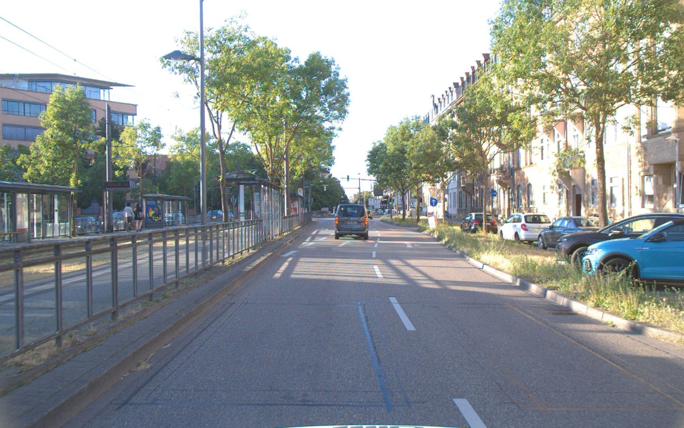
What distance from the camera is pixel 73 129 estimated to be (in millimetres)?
32357

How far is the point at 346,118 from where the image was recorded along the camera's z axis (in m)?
33.5

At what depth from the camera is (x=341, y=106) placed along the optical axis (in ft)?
106

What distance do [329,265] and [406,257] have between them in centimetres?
373

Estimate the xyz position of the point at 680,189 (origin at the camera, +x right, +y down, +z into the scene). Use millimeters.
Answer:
(17111, -1167, 29058)

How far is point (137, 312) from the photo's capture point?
7349mm

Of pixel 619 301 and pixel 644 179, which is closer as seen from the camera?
pixel 619 301

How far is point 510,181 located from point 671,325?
48639 mm

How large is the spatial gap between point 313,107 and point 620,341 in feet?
81.6

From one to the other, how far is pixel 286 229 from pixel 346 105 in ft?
25.6

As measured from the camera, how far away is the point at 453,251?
72.2 feet

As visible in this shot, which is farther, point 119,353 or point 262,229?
point 262,229

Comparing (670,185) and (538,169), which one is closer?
(670,185)

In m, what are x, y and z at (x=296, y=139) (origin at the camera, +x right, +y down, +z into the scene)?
(-2.78, -4.37, 35.49)

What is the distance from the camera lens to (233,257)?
1547 centimetres

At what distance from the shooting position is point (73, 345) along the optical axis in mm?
5564

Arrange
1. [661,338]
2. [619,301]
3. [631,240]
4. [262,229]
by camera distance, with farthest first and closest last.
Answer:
[262,229]
[631,240]
[619,301]
[661,338]

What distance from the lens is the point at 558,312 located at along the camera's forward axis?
29.9 ft

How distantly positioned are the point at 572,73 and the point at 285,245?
13.1m

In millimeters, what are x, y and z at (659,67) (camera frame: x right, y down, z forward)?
(8364, -3666, 15108)

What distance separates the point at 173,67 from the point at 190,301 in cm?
1136

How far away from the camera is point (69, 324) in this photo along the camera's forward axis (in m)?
5.63

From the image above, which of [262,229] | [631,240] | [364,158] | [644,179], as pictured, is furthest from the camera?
[364,158]
